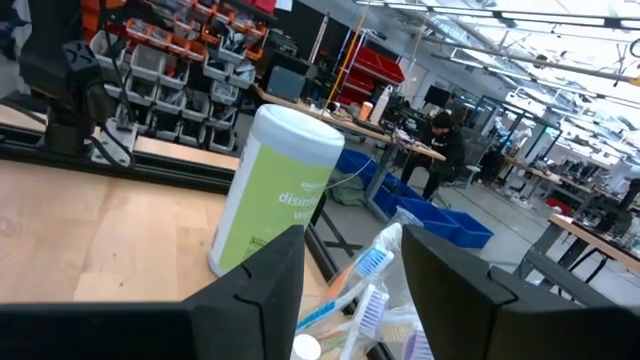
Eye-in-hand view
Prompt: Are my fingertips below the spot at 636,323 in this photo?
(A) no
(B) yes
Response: (A) no

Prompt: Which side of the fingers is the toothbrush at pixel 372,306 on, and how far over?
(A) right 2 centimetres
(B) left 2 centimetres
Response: (A) right 2 centimetres

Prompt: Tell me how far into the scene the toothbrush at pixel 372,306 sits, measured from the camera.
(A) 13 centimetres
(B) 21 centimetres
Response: (B) 21 centimetres

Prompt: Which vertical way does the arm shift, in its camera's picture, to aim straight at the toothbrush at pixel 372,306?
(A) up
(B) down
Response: (B) down

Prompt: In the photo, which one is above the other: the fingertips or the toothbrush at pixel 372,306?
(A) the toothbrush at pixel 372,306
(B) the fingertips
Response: (B) the fingertips

